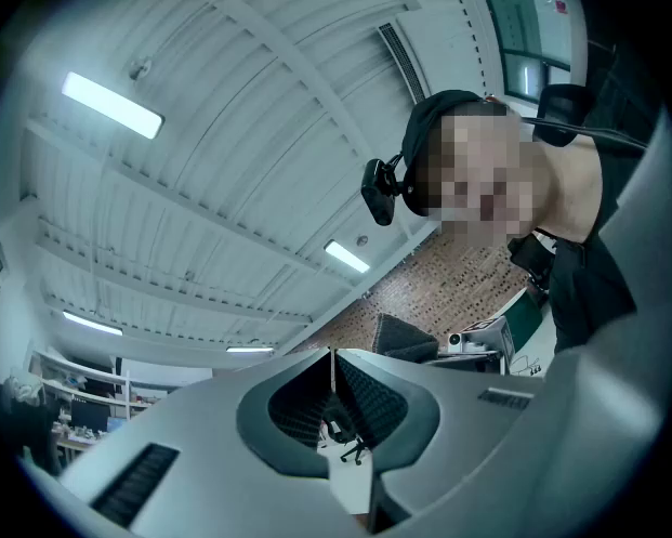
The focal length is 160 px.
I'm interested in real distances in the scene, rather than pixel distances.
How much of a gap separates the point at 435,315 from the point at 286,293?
3242mm

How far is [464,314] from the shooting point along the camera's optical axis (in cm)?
271.0

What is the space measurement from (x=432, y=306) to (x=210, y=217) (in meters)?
4.122

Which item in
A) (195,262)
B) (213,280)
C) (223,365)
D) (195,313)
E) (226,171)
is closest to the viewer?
(226,171)

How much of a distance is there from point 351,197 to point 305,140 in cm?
112.7

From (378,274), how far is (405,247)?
98.6cm

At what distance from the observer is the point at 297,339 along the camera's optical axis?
15.783ft

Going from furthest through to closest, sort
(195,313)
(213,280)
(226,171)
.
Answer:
(195,313) → (213,280) → (226,171)

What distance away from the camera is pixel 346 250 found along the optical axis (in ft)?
8.820

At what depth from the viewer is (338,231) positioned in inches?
114.00

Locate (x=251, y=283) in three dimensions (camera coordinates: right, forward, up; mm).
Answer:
(-1572, 2846, -265)

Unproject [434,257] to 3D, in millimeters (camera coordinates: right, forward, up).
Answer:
(2333, 3521, 279)

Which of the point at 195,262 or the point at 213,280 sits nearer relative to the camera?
the point at 195,262

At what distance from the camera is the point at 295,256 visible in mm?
2817

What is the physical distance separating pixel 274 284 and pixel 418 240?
3515mm

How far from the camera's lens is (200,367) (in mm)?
3488

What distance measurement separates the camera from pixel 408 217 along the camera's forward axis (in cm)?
344.4

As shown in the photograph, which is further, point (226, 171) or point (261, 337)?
point (261, 337)

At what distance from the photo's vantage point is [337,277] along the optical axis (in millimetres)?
3799

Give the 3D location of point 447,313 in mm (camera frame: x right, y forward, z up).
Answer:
(2287, 2919, -920)

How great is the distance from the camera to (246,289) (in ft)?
9.502

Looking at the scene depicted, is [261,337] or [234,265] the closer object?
[234,265]

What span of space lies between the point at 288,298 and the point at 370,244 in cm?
222.9
